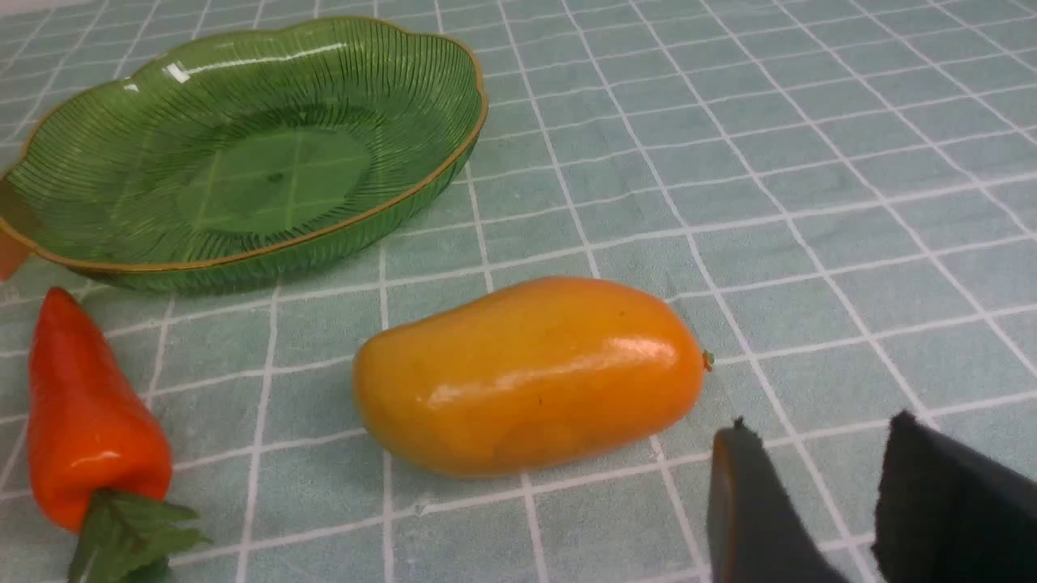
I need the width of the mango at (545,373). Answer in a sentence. The estimated width of the mango at (545,373) is 2.5 in.
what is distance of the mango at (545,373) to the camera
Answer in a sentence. Along the camera's viewing axis, the mango at (545,373) is 9.0 in out.
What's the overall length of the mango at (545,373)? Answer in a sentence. Measured end to end, the mango at (545,373) is approximately 4.4 in.
